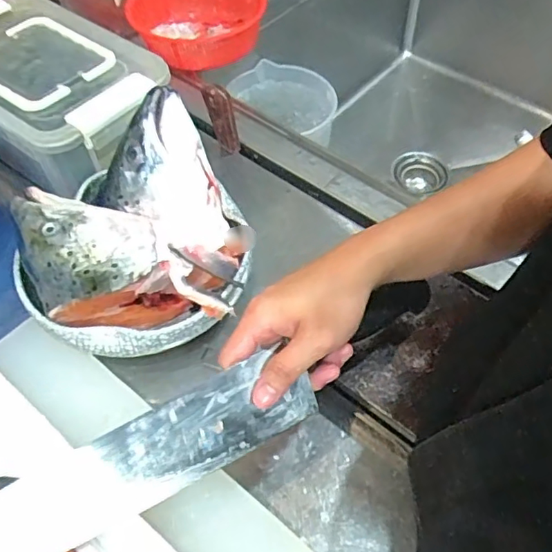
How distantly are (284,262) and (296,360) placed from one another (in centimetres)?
25.0

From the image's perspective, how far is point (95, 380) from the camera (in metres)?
0.483

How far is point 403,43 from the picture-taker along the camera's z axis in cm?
128.1

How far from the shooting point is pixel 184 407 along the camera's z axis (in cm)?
36.6

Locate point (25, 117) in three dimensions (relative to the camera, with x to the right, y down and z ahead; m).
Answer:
(-0.242, -0.155, 0.547)

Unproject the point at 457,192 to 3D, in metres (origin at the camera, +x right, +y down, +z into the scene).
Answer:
(0.135, -0.062, 0.394)

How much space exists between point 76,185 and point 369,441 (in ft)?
1.255

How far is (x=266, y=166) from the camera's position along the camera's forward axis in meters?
0.664

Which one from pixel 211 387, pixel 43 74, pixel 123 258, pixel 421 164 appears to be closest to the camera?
pixel 211 387

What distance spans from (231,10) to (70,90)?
41.4 cm

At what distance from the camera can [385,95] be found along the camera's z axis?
120.3 centimetres

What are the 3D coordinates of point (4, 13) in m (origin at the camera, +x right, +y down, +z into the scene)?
(-0.313, -0.305, 0.648)

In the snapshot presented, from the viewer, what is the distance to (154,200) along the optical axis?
504 millimetres

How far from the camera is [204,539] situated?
16.09 inches

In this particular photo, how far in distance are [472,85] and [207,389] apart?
3.491 feet

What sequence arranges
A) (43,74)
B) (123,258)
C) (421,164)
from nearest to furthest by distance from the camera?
1. (123,258)
2. (43,74)
3. (421,164)

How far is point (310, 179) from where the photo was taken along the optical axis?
0.638 metres

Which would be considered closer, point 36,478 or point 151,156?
point 36,478

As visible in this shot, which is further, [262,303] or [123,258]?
[123,258]

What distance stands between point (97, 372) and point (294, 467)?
0.186 m

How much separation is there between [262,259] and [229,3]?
1.599 feet

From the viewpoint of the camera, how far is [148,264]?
46.2 centimetres

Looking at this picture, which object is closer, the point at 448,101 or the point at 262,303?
the point at 262,303
